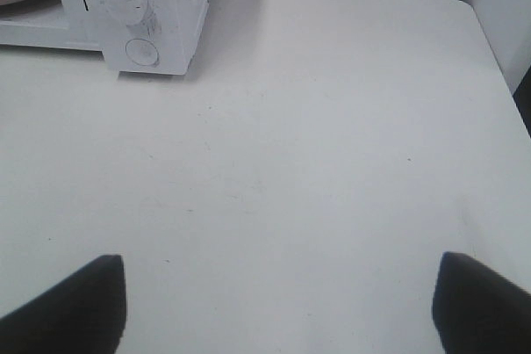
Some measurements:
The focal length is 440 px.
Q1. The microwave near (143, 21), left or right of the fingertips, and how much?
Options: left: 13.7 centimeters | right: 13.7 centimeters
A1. left: 13.7 centimeters

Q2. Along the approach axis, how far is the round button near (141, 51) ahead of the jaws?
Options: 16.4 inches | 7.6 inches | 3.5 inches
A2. 16.4 inches

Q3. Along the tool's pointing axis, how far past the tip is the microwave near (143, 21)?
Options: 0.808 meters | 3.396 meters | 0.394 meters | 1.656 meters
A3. 0.394 meters

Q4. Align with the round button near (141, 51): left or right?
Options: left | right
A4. left

